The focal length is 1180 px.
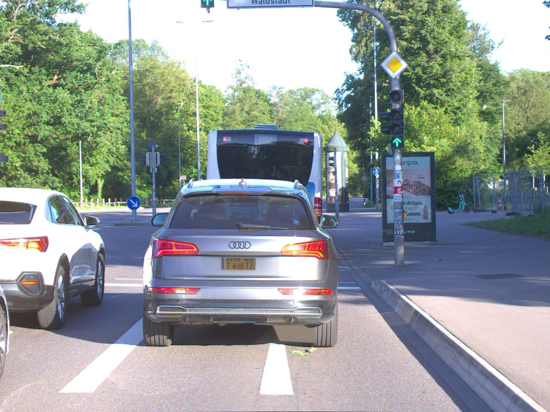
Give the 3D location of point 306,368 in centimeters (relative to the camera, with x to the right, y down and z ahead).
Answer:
(27, 141, 1023)

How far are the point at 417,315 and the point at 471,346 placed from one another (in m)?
3.61

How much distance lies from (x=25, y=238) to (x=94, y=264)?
7.53 ft

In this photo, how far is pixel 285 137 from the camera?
2498 cm

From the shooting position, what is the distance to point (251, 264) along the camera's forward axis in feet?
34.4

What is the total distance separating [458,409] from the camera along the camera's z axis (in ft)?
27.4

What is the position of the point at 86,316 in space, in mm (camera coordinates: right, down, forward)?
(-2302, 1334, 14395)

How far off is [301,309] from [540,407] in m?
3.26

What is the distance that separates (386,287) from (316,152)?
645 cm

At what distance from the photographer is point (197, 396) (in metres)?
8.80

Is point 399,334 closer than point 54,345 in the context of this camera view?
No

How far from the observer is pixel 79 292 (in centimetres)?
1344

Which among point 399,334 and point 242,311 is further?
point 399,334

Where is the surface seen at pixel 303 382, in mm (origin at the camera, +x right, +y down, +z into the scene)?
(230, 1421, 9525)

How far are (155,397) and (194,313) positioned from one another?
1.57 meters

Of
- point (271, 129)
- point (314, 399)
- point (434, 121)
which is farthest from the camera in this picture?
point (434, 121)

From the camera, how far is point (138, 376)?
9664 mm

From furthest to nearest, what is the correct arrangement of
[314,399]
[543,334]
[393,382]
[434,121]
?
1. [434,121]
2. [543,334]
3. [393,382]
4. [314,399]

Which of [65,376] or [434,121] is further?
[434,121]

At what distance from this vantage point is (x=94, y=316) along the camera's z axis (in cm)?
1444

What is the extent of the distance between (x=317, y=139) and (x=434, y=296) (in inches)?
396

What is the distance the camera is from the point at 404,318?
1431 centimetres

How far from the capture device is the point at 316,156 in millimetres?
24395
